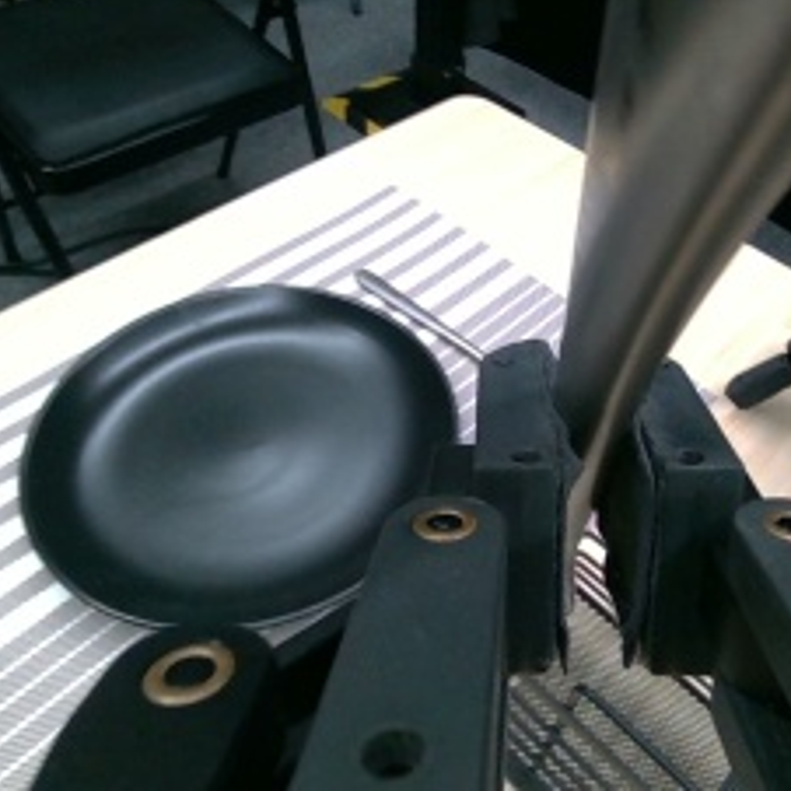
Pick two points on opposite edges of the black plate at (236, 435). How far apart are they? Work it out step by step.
Physical span ≈ 20.0 cm
Edge pixels: (124, 615), (327, 296)
Span in the image = √((327 − 124)² + (615 − 296)²) = 378 px
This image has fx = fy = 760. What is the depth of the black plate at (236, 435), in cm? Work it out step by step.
Distance from the camera = focal length × physical span / span in the image = 760 × 20.0 / 378 = 40.2 cm
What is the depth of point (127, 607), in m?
0.32
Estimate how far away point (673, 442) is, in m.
0.08
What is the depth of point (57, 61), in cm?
100.6
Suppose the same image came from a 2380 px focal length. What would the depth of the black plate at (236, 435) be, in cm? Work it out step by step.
Distance from the camera = focal length × physical span / span in the image = 2380 × 20.0 / 378 = 125.9 cm
